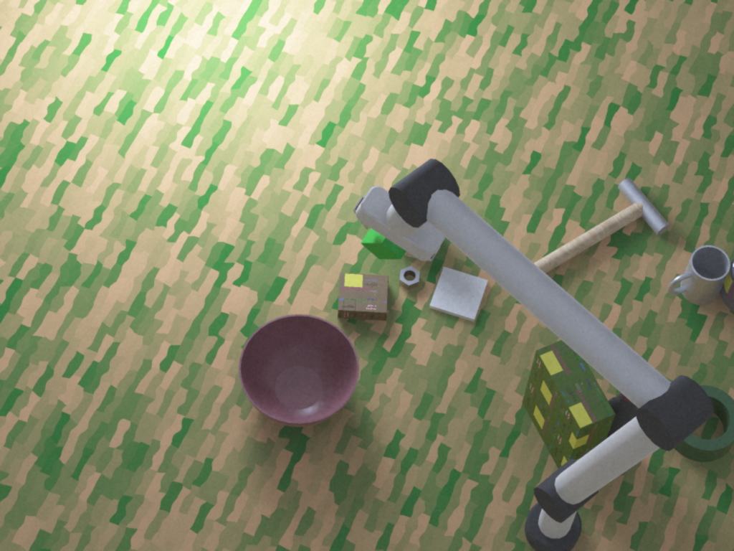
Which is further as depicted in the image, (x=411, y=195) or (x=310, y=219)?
(x=310, y=219)

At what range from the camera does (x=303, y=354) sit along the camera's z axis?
3.068 metres

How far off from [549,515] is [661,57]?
3.198ft

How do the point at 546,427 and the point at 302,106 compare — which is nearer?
the point at 546,427

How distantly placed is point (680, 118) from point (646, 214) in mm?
225

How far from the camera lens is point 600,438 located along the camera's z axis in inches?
114.47

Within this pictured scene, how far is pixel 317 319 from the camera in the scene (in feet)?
9.930

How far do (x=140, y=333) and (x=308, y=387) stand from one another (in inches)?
11.45

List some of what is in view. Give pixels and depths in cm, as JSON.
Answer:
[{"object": "bowl", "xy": [299, 369], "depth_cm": 306.3}, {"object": "box", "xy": [363, 296], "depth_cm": 310.2}]

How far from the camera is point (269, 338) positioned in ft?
9.982

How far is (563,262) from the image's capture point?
10.394 feet

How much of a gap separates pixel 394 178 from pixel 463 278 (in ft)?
0.748

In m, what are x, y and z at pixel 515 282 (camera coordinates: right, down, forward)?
(0.192, 0.009, 2.435)

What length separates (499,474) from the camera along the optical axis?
2.995 meters

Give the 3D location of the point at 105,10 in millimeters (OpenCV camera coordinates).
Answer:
(-469, -476, 3385)

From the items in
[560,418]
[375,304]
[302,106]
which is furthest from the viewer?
[302,106]

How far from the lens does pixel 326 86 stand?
130.98 inches

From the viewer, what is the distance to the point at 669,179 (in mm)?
3264
